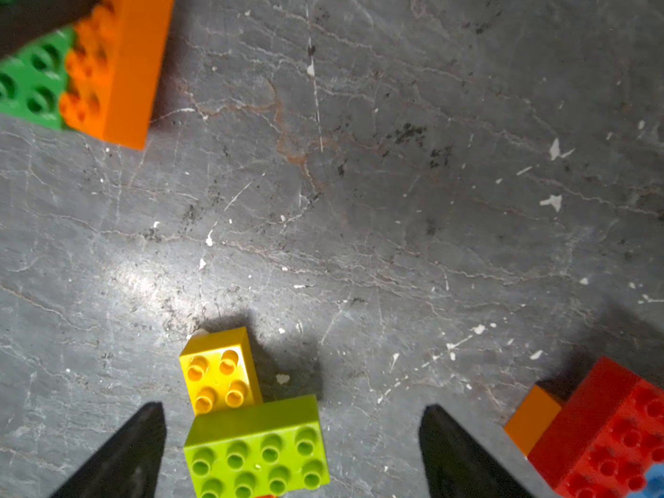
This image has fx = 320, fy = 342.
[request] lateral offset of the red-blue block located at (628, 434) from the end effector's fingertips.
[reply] right by 149 millimeters
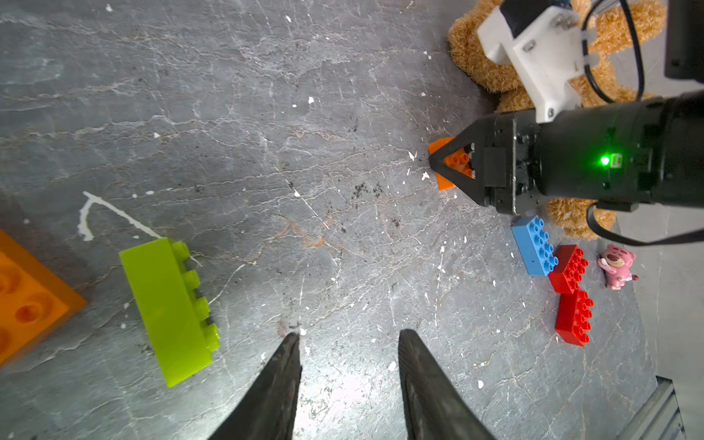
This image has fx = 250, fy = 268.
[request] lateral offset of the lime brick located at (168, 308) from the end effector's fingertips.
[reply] left by 90 millimeters
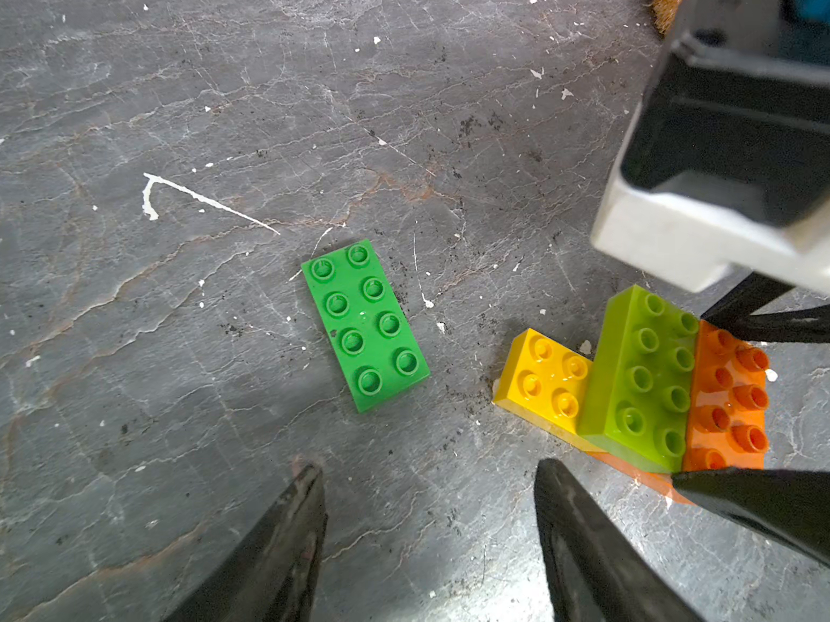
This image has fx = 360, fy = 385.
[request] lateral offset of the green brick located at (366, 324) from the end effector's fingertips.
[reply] left by 28 millimeters
